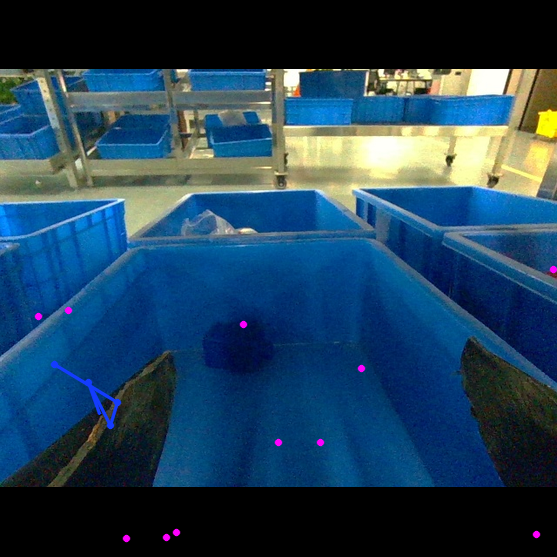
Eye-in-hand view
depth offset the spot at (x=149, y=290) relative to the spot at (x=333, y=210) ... -24 centimetres
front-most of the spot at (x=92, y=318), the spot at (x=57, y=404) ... The spot at (x=57, y=404)
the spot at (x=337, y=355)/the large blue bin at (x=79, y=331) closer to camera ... The large blue bin at (x=79, y=331)
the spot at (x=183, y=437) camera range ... 37 centimetres
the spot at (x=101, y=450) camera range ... 7 centimetres
